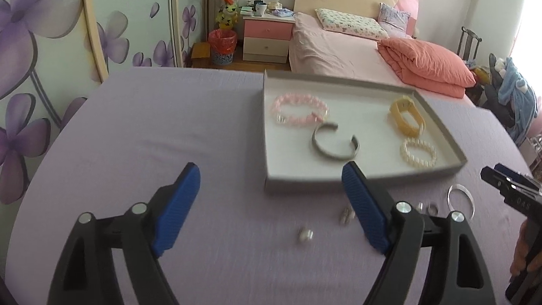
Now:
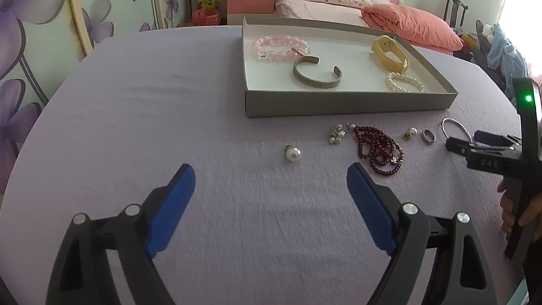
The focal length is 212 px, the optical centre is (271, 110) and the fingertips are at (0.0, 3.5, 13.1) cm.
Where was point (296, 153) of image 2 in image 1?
[308, 236]
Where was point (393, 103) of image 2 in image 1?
[404, 178]
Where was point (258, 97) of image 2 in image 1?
[278, 183]
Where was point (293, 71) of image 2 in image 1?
[311, 141]
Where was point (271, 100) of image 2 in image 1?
[290, 185]
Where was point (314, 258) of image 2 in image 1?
out of view
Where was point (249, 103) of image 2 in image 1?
[269, 186]
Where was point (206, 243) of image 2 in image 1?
out of view
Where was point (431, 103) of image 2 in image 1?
[441, 174]
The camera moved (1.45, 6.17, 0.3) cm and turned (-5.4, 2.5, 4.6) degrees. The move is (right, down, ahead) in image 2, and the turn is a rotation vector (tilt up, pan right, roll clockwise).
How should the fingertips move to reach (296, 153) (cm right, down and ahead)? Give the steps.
In image 1: (308, 236)
Lens distortion: too large to triangulate
Estimated depth ~ 18.0 cm
Right of the camera = (x - centre x) * depth / focal length = (296 - 271) * 18.0 / 212 = 2.1 cm
Down from the camera = (y - centre y) * depth / focal length = (153 - 110) * 18.0 / 212 = 3.7 cm
From the fingertips = (right, down, depth) - fingertips = (2.1, 3.7, 18.0) - (0.0, 3.5, 13.1) = (2.1, 0.2, 4.9) cm
If I closed now, would that point be between the fingertips? no
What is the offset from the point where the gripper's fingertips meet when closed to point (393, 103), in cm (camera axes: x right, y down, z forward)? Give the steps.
In image 1: (404, 178)
Lens distortion: too large to triangulate
Estimated depth ~ 22.7 cm
Right of the camera ~ 14.8 cm
Down from the camera ~ -0.9 cm
From the fingertips = (right, down, depth) - fingertips = (14.8, -0.9, 22.7) - (0.0, 3.5, 13.1) = (14.8, -4.4, 9.6) cm
If I closed now, would that point be between the fingertips? no
